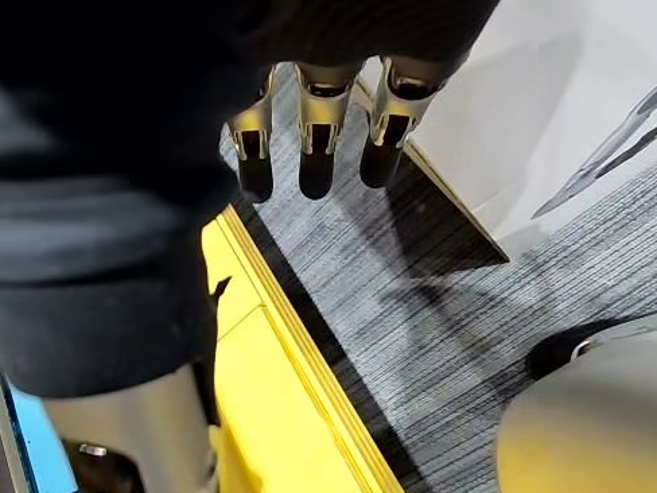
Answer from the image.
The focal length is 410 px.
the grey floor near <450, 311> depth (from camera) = 56.7 cm
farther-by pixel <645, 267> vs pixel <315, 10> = 42.9 cm
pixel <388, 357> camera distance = 60.0 cm
